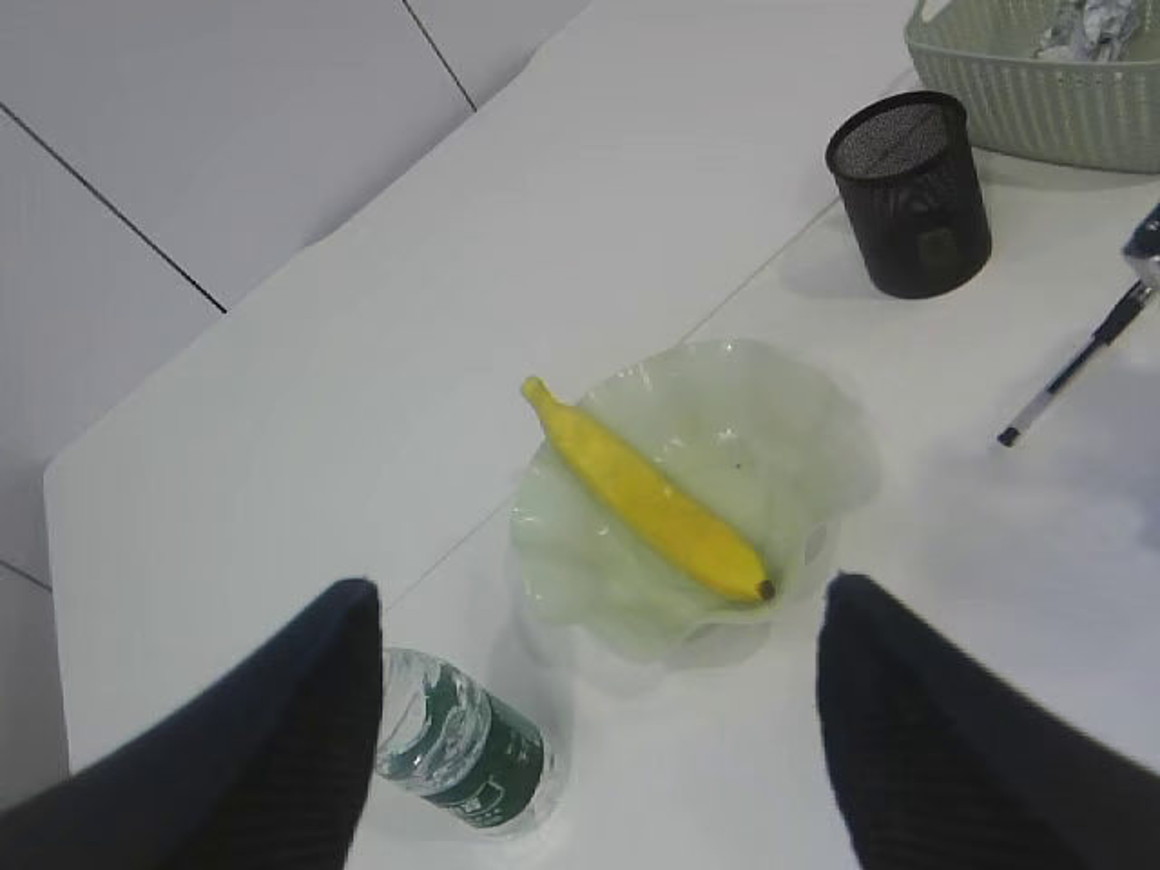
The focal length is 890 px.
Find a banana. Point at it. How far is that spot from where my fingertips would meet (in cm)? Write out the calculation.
Where the fingertips would meet: at (599, 642), depth ≈ 12.0 cm
Banana: at (644, 492), depth ≈ 55.8 cm
Forward = object depth − fingertip depth = 55.8 − 12.0 = 43.8 cm
Right of the fingertips ≈ 3.7 cm
Down from the fingertips ≈ 2.2 cm
Straight-line distance = √(forward² + right² + down²) = √(43.8² + 3.7² + 2.2²) = 44.0 cm
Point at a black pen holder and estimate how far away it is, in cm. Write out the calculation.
Location: (910, 191)
Opposite edges: (883, 101), (947, 292)
Size in pixels = √((947 − 883)² + (292 − 101)²) = 201 px
Real size ≈ 13.1 cm
Depth = focal length × real size ÷ size in pixels = 890 × 13.1 ÷ 201 = 58.0 cm
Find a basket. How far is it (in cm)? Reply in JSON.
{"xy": [1052, 93], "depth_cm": 56.7}
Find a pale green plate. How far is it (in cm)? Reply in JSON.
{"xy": [796, 426], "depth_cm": 54.7}
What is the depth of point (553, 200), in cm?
90.3
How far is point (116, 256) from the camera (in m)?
1.007
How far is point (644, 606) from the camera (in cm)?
54.2
